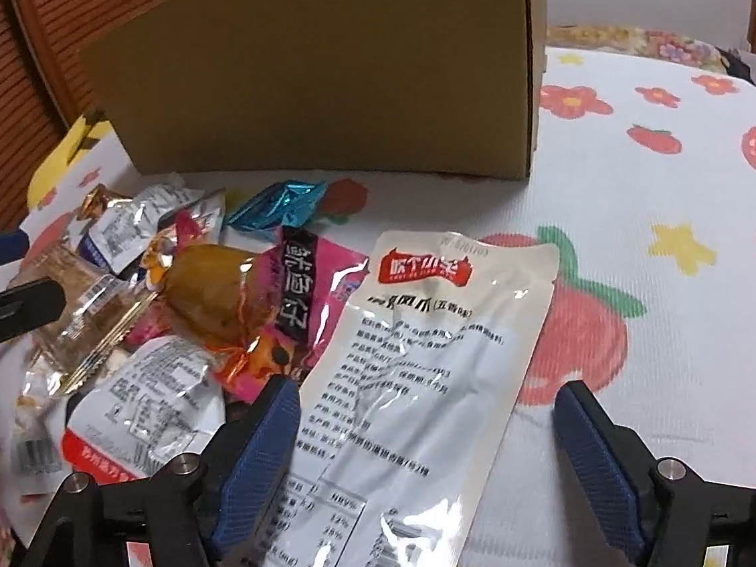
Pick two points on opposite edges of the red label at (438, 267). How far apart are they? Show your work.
Real span ≈ 3.5 cm
Edge pixels: (380, 265), (471, 269)
Apparent span = √((471 − 380)² + (269 − 265)²) = 91 px
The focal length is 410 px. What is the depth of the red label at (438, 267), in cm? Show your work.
Depth = focal length × real span ÷ apparent span = 410 × 3.5 ÷ 91 = 15.8 cm
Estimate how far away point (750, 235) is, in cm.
15.0
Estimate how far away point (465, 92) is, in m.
0.162
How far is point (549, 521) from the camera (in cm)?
9.6
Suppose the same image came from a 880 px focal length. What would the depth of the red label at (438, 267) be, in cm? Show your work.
Depth = focal length × real span ÷ apparent span = 880 × 3.5 ÷ 91 = 33.8 cm
